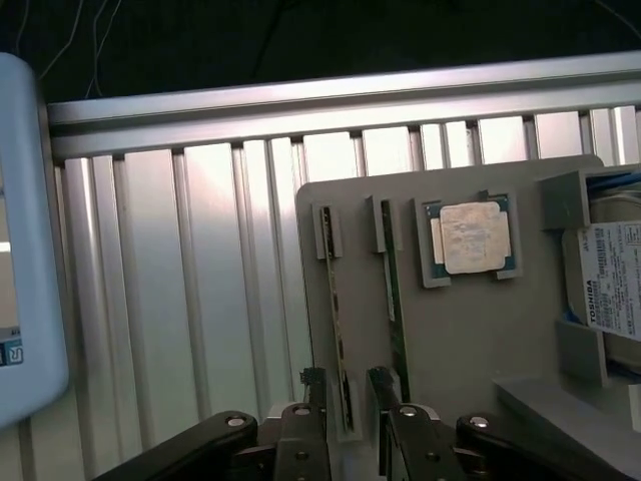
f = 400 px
Estimate how far from the lens the hard drive @ 613,282 is.
a. 211 millimeters b. 144 millimeters c. 98 millimeters
a. 211 millimeters
Estimate how far from the lens the grey holder tray @ 471,342 is.
a. 141 millimeters b. 256 millimeters
b. 256 millimeters
Estimate how far from the lens the square silver processor @ 471,237 is.
a. 244 millimeters b. 133 millimeters
a. 244 millimeters
Estimate how far from the lens the spot at 301,367 is.
a. 261 millimeters b. 607 millimeters c. 171 millimeters d. 398 millimeters
a. 261 millimeters
Estimate how far from the lens the spot at 365,351 is.
a. 375 millimeters b. 254 millimeters
b. 254 millimeters
Estimate how far from the lens the spot at 26,355 is.
a. 223 millimeters b. 114 millimeters
a. 223 millimeters
Where along the depth axis is the spot at 301,21, counting from the camera?
a. 2375 millimeters b. 1111 millimeters c. 1624 millimeters
b. 1111 millimeters
Tell me the distance from the camera to the spot at 140,429.
a. 259 millimeters b. 145 millimeters
a. 259 millimeters
